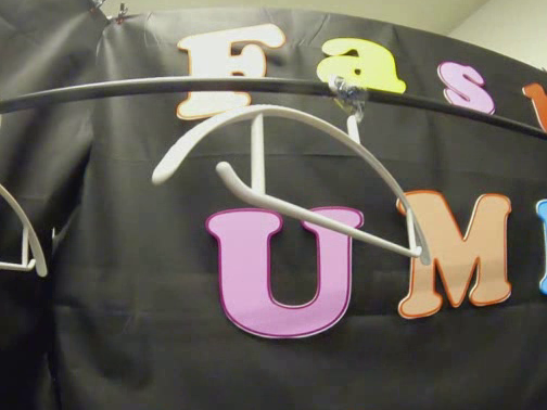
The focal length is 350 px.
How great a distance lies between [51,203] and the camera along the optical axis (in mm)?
550

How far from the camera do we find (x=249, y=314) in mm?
628

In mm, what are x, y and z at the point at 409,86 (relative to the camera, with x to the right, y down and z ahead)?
(341, -354, 792)

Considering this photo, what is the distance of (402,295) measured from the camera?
644mm

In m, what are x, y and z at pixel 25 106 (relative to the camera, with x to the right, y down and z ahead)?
(-0.235, -0.121, 0.263)

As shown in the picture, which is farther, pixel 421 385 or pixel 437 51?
pixel 437 51

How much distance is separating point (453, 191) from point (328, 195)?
0.291 meters

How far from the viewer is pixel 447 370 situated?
0.601m

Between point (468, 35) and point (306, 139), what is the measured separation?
190.3cm

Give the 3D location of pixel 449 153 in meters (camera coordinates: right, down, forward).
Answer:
(0.411, -0.152, 0.737)

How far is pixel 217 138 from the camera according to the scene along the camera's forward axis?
0.721 m

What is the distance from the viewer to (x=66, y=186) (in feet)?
1.956

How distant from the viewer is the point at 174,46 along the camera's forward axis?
2.561 ft

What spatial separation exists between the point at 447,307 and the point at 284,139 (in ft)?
1.747

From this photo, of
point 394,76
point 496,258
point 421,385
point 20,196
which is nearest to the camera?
point 20,196

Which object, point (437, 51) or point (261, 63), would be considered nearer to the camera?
point (261, 63)

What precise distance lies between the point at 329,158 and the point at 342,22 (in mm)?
511

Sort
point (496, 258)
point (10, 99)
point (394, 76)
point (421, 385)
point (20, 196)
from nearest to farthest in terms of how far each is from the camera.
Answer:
1. point (10, 99)
2. point (20, 196)
3. point (421, 385)
4. point (496, 258)
5. point (394, 76)

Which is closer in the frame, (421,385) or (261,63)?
(421,385)

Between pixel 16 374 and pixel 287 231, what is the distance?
59.9 cm

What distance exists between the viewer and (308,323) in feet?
2.056

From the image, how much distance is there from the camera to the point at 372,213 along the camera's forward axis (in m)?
0.696

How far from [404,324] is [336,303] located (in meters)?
0.155
